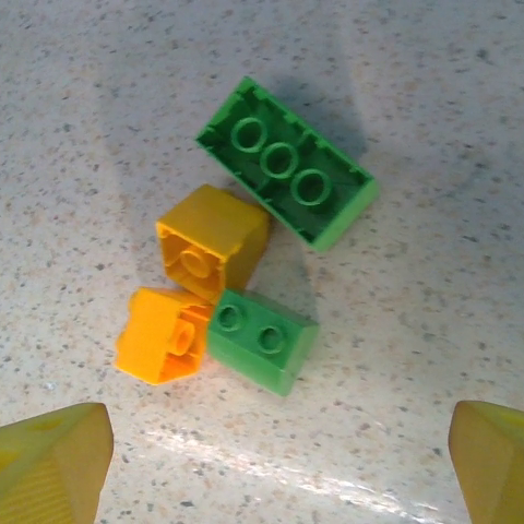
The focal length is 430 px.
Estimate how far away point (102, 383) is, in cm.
19.4
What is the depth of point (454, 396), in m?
0.149
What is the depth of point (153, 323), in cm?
15.3
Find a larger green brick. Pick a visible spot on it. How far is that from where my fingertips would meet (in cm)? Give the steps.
Where the fingertips would meet: pixel (279, 425), depth ≈ 9.3 cm
Larger green brick: pixel (307, 182), depth ≈ 15.4 cm
Forward = object depth − fingertip depth = 15.4 − 9.3 = 6.1 cm
Right of the fingertips ≈ 1.1 cm
Down from the fingertips ≈ -6.5 cm
Distance = √(forward² + right² + down²) = √(6.1² + 1.1² + (-6.5)²) = 9.0 cm
